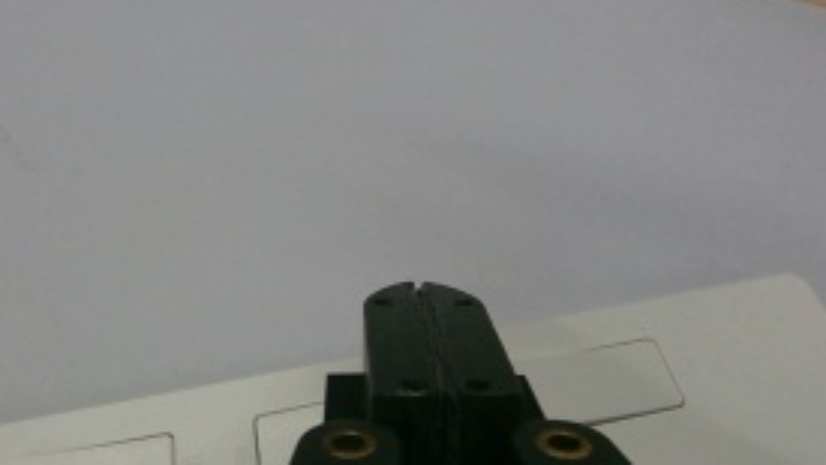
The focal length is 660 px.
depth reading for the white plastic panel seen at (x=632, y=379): 11.4 centimeters
